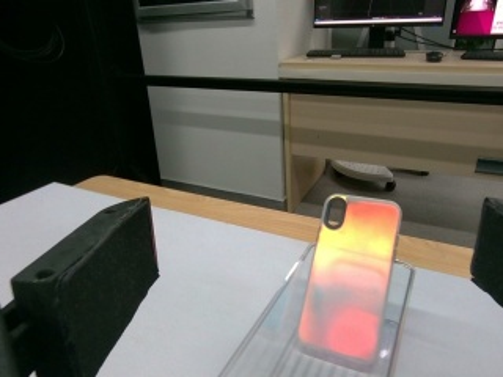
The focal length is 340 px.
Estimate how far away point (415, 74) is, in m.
1.23
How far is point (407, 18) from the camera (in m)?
1.53
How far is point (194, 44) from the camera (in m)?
1.55
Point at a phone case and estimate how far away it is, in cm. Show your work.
Position in the image: (356, 245)
Edges: (311, 274), (387, 287)
Apparent span = √((387 - 311)² + (287 - 274)²) = 77 px
True span ≈ 6.8 cm
Depth = focal length × true span / apparent span = 340 × 6.8 / 77 = 30.0 cm
